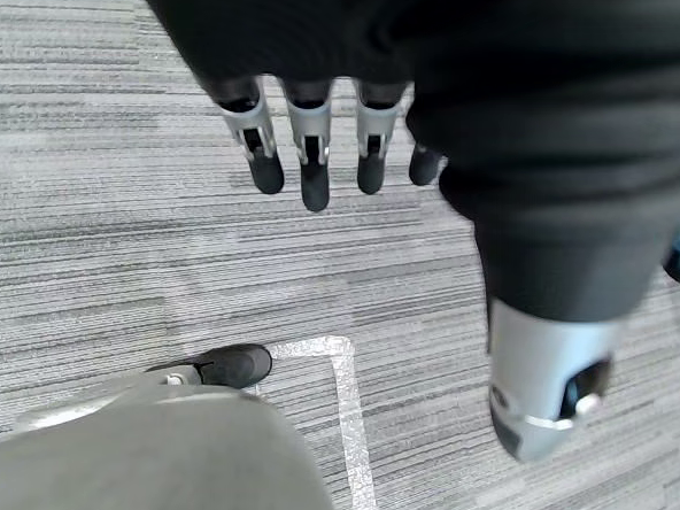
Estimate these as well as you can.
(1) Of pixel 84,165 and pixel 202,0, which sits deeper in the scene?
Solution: pixel 84,165
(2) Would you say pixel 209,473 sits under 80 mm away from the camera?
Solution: nope
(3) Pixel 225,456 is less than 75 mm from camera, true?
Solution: nope
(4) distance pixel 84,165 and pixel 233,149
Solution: 209 mm
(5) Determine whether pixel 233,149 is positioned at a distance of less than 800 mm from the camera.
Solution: yep
